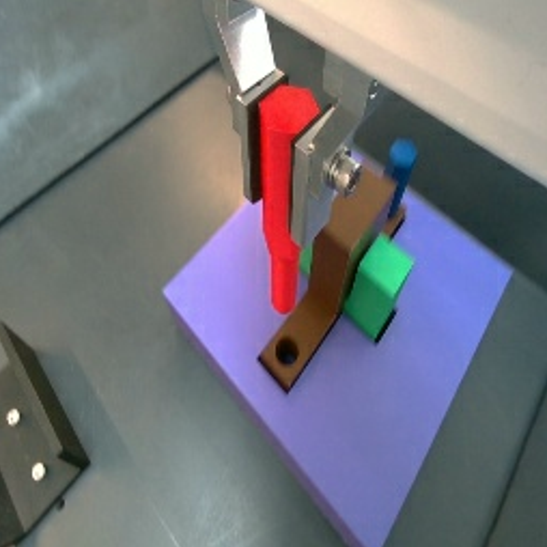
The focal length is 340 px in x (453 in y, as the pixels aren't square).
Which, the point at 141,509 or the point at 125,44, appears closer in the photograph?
the point at 141,509

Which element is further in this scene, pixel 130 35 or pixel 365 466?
pixel 130 35

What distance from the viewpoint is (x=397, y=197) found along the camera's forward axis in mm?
307

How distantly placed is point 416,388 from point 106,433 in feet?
0.896

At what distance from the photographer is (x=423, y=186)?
1.361 feet

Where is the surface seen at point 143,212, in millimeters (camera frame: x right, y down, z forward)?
(-161, -57, 411)

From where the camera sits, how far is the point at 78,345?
33.9 cm

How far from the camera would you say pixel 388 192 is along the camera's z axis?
244mm

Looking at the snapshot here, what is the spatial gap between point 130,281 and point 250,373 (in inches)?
7.10

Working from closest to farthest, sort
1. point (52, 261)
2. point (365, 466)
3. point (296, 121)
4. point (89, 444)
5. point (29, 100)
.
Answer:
1. point (296, 121)
2. point (365, 466)
3. point (89, 444)
4. point (52, 261)
5. point (29, 100)

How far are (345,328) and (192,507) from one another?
17.2 centimetres

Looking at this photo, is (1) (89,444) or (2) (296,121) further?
(1) (89,444)

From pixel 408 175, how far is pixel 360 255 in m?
0.082

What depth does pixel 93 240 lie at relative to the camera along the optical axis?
0.393m

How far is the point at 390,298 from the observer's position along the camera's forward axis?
242 mm

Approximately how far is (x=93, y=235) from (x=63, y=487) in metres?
0.209

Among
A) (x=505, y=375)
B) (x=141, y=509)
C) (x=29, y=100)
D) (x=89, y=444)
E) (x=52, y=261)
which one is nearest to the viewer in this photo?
(x=141, y=509)

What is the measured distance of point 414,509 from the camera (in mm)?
281

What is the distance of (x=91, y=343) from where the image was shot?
13.40 inches

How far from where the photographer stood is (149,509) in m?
0.280

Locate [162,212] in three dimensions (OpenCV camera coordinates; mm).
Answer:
(-136, -57, 411)

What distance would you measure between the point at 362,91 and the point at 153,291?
31.6cm

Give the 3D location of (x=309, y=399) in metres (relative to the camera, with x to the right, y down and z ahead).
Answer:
(0.028, 0.074, 0.265)
